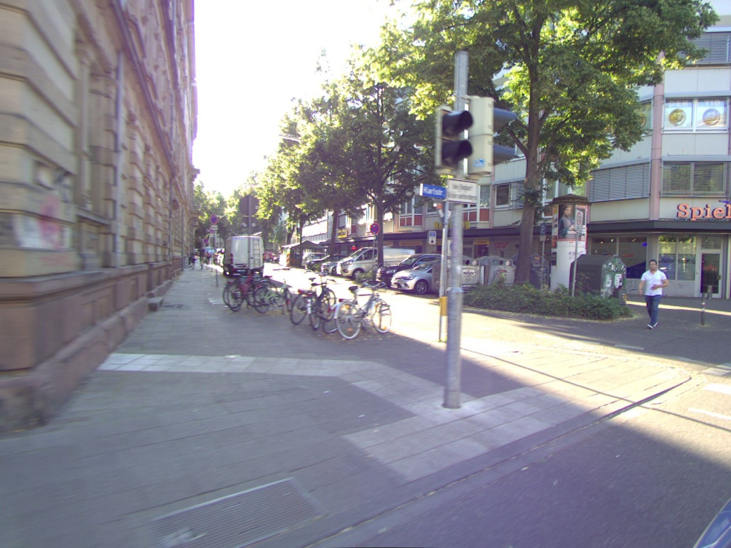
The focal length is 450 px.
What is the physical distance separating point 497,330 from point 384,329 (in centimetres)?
242

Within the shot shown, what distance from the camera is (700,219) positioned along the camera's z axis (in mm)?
20166

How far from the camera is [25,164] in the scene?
154 inches

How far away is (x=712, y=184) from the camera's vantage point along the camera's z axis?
69.0ft

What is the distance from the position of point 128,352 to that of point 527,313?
33.7 ft

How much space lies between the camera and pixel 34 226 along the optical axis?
4089mm

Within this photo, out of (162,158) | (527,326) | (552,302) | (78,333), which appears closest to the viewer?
(78,333)

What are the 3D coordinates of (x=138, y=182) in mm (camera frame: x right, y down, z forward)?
(-5000, -1954, 10256)

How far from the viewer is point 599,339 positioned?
28.4ft

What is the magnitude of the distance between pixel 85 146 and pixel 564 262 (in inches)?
652

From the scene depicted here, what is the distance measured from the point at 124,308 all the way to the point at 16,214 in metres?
4.93

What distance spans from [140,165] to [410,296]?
396 inches

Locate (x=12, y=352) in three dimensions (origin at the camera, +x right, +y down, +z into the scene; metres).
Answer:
(-2.79, 0.60, 3.73)

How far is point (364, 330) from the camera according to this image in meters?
8.78

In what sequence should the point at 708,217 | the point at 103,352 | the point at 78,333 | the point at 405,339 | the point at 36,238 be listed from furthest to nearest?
the point at 708,217, the point at 405,339, the point at 103,352, the point at 78,333, the point at 36,238

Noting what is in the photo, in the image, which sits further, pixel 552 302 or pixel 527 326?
pixel 552 302

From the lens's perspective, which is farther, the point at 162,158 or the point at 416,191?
the point at 416,191

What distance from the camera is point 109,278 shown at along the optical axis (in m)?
7.07

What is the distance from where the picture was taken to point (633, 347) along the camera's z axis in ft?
26.1

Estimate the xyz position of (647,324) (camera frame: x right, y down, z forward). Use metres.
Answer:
(7.10, 1.24, 11.13)

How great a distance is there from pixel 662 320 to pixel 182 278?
19.7 m

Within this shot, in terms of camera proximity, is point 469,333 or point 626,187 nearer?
point 469,333

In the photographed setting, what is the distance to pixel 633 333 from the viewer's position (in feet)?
31.4
